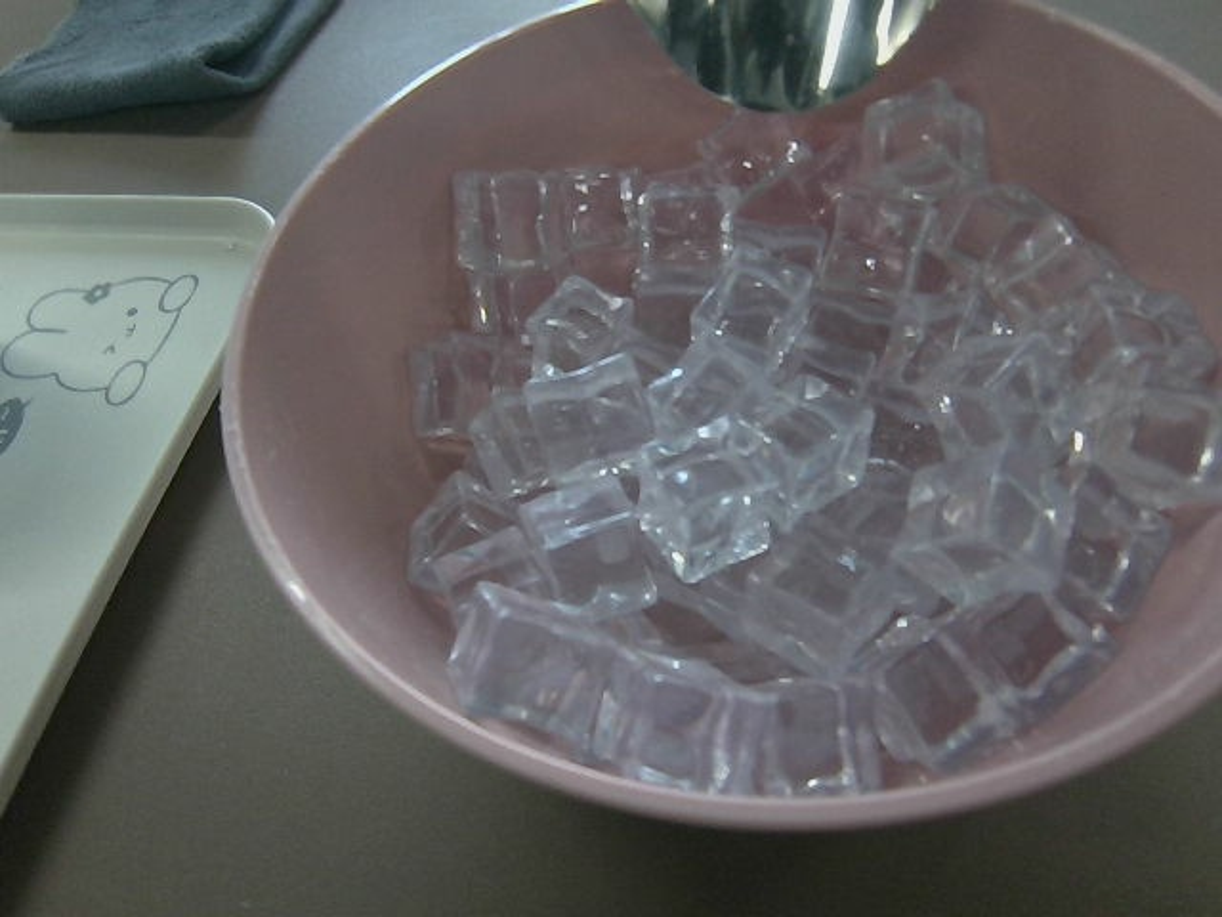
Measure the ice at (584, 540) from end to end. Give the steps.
True span ≈ 2.8 cm
Endpoints: (568, 486), (606, 616)
Span in pixels = √((606 − 568)² + (616 − 486)²) = 135 px
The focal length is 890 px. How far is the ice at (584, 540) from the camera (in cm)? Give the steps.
Distance from the camera = focal length × true span ÷ span in pixels = 890 × 2.8 ÷ 135 = 18.5 cm
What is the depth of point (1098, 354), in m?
0.180
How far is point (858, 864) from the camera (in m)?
0.193
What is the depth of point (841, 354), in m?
0.207
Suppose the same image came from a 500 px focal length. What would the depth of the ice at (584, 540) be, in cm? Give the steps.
Distance from the camera = focal length × true span ÷ span in pixels = 500 × 2.8 ÷ 135 = 10.4 cm
